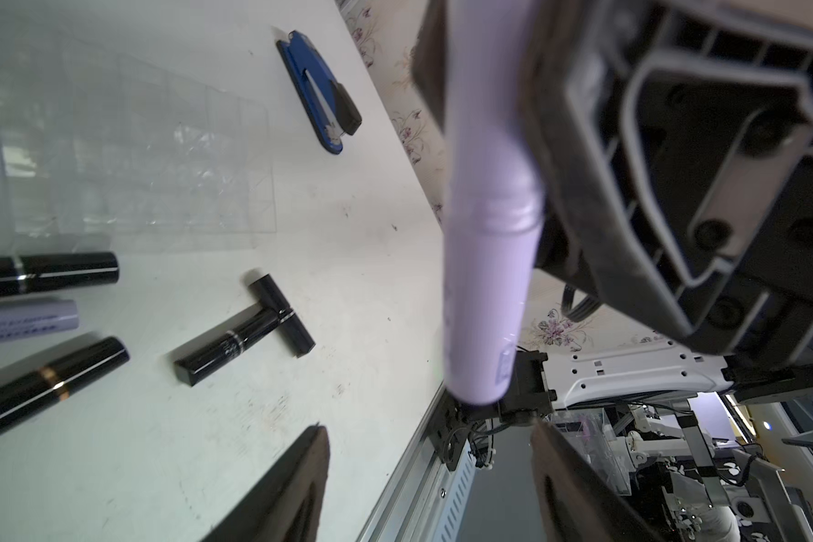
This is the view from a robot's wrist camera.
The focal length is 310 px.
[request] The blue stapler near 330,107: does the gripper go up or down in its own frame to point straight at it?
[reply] up
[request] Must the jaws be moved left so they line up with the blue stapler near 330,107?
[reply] yes
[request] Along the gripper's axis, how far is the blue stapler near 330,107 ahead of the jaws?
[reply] 40.5 cm
